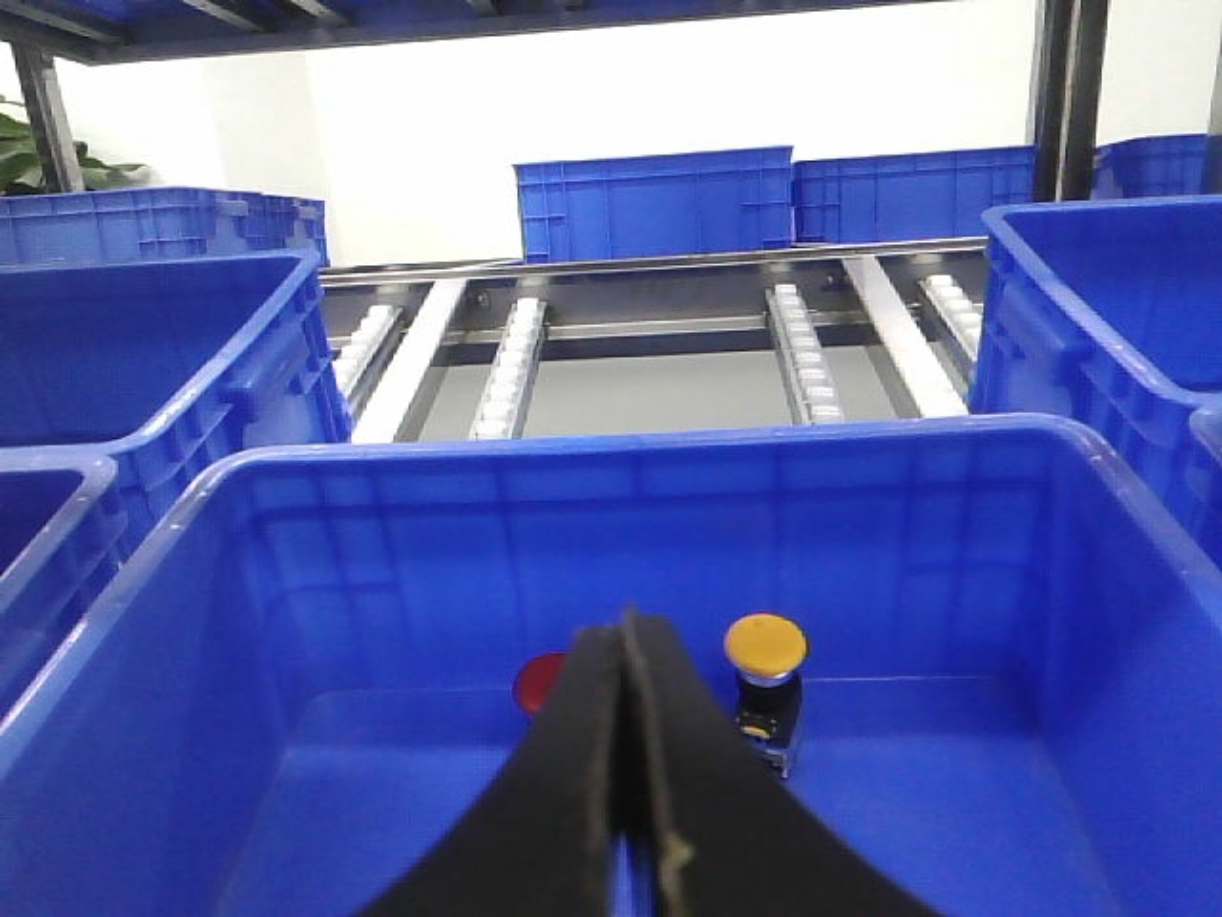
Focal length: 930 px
(1) Given the yellow button located at (766,644) and the blue crate located at (167,363), return the one farther from the camera. Use a full sentence.
Solution: From the camera's viewpoint, the farther of the yellow button located at (766,644) and the blue crate located at (167,363) is the blue crate.
(2) Please check if the yellow button located at (766,644)'s width goes beyond 4 inches. True or false?
Solution: false
